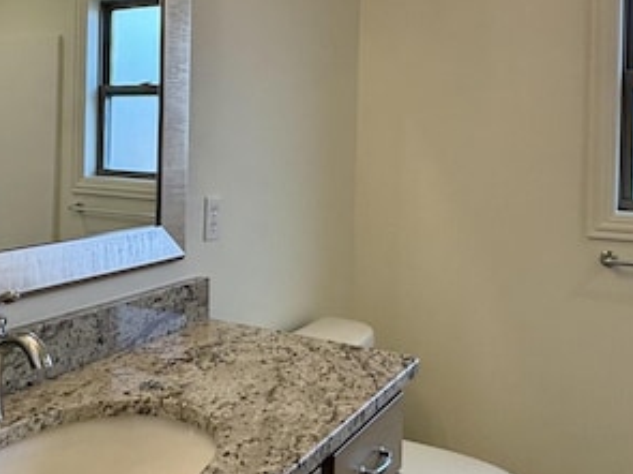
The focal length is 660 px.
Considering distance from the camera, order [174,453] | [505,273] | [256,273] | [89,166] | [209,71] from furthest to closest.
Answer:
[505,273], [256,273], [209,71], [89,166], [174,453]

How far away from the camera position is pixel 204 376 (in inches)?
50.9

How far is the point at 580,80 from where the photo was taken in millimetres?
2166

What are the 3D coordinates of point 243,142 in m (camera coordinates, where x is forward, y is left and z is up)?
(1.82, 0.21, 0.27)

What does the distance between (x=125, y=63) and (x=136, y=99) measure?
83mm

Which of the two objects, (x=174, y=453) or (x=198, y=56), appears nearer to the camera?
(x=174, y=453)

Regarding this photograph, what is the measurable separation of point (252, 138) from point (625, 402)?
1.45m

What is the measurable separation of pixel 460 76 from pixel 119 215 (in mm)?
1402

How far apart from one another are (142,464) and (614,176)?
1708 mm

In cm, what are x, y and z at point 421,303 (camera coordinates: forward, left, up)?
(250, -37, -23)

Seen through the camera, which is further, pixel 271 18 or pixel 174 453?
pixel 271 18

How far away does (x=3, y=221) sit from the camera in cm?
118

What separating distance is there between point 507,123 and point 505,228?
1.18 feet

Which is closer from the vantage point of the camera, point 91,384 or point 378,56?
point 91,384

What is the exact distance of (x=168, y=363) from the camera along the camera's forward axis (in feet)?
4.47

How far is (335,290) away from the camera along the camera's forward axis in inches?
97.6

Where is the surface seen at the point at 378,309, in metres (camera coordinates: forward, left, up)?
(2.58, -0.23, -0.26)

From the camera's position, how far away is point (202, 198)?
1679 mm

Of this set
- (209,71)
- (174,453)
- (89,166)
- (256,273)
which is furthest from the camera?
(256,273)

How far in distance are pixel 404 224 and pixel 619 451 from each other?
977mm

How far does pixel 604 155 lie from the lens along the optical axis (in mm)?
2166

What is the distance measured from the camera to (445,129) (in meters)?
2.38

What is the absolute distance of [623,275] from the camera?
221 cm
